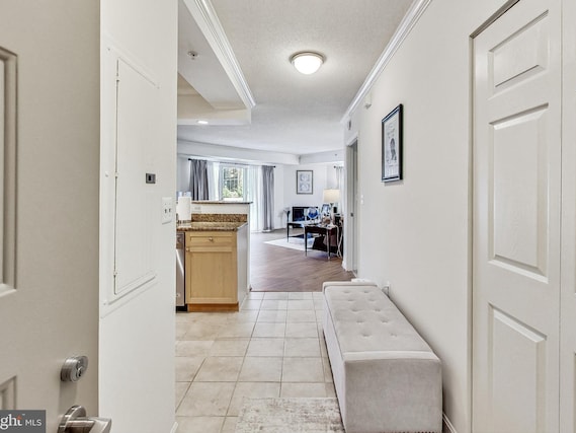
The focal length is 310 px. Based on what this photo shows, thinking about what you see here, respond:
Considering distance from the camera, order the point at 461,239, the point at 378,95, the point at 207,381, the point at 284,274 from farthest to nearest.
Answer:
the point at 284,274
the point at 378,95
the point at 207,381
the point at 461,239

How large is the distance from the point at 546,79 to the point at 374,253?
2.42m

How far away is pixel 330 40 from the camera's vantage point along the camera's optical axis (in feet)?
8.42

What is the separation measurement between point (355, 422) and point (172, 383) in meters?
0.95

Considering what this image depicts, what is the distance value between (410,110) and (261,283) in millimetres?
3232

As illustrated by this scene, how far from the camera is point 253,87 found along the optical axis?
12.4 ft

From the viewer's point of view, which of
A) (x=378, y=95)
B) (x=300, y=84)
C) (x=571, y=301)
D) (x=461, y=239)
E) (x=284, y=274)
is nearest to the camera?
(x=571, y=301)

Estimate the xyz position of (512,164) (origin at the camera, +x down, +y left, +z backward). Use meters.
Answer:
(-0.20, -0.86, -1.16)

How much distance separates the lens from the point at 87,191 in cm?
61

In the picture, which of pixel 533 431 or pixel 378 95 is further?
pixel 378 95

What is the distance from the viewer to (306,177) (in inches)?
430

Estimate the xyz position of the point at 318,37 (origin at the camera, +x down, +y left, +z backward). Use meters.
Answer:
(-1.45, -0.25, -2.52)

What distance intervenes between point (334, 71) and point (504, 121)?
7.72ft

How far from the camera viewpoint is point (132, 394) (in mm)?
1203

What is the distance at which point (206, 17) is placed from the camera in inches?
84.8

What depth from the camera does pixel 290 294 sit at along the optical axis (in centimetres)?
406

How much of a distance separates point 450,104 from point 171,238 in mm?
1602

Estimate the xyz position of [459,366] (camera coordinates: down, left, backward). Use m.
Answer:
(0.74, -0.85, -1.51)

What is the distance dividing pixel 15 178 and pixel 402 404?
5.80ft

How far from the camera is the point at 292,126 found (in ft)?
19.1

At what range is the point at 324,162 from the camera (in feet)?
31.3

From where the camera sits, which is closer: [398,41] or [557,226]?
[557,226]

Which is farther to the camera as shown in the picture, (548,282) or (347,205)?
(347,205)
